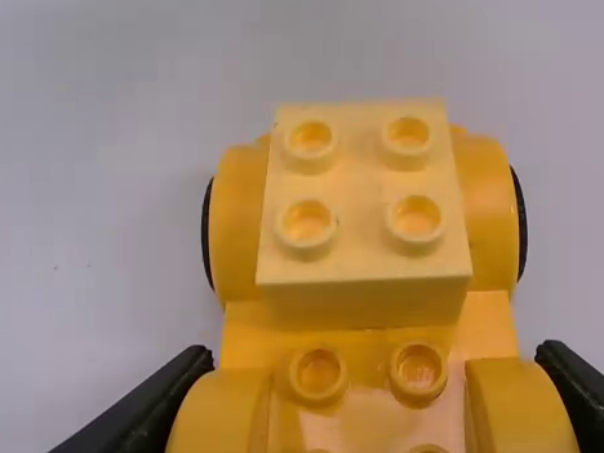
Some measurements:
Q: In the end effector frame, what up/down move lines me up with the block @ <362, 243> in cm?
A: Up 3.2 centimeters.
